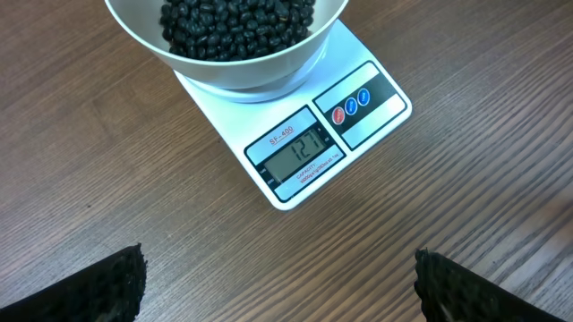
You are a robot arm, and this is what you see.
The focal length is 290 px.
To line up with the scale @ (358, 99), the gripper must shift right.
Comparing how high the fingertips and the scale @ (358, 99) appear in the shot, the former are lower.
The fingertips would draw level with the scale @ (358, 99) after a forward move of 18.0 cm.
